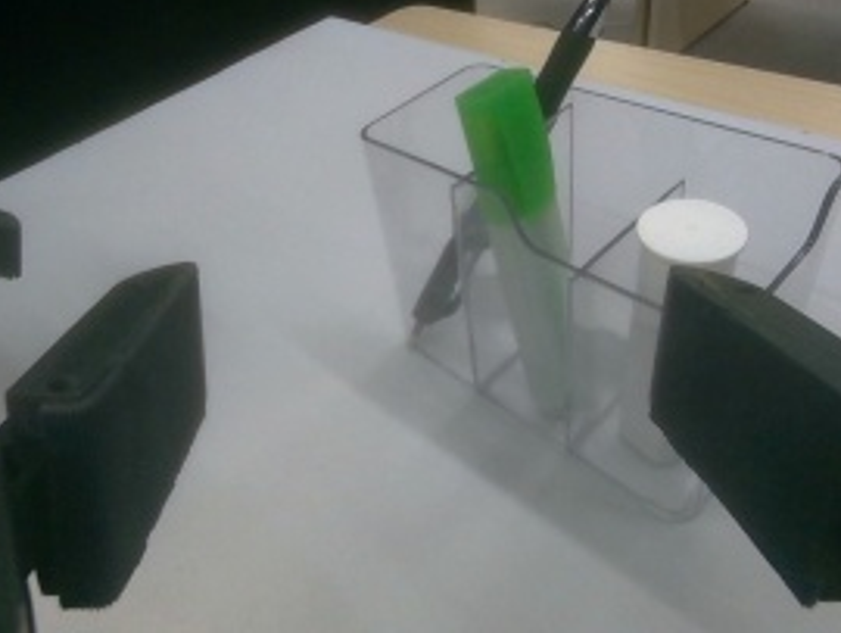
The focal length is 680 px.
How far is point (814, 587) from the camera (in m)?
0.070
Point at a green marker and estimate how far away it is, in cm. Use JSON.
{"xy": [503, 120], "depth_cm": 18.9}
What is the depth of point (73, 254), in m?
0.385
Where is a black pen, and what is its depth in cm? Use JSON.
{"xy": [437, 297], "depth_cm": 24.5}
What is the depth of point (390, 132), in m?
0.236
